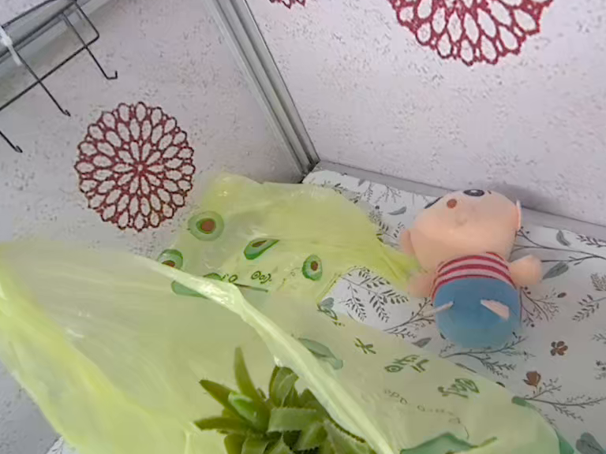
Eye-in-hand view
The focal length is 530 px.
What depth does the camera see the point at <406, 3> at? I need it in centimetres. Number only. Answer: 60.6
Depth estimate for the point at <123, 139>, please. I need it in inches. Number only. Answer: 30.7
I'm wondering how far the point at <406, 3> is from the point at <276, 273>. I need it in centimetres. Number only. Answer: 36.8
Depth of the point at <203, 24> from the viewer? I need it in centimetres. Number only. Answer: 81.8
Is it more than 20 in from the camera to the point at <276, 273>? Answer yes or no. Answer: yes
